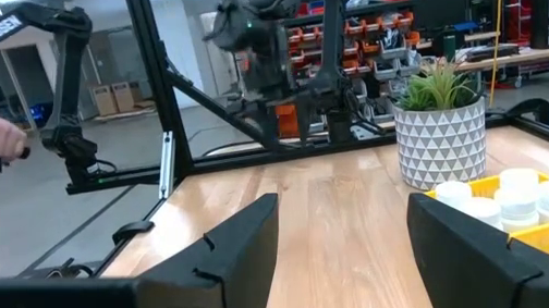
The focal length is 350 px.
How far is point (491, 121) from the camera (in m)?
0.772
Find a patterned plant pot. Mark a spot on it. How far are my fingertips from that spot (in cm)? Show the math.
Where the fingertips would meet: pixel (343, 206), depth ≈ 10.9 cm
Patterned plant pot: pixel (440, 135), depth ≈ 49.8 cm
Ahead = object depth − fingertip depth = 49.8 − 10.9 = 38.9 cm
Right of the fingertips ≈ 17.5 cm
Down from the fingertips ≈ -3.4 cm
Distance = √(ahead² + right² + down²) = √(38.9² + 17.5² + (-3.4)²) = 42.8 cm
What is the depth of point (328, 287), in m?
0.367
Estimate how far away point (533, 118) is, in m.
0.752
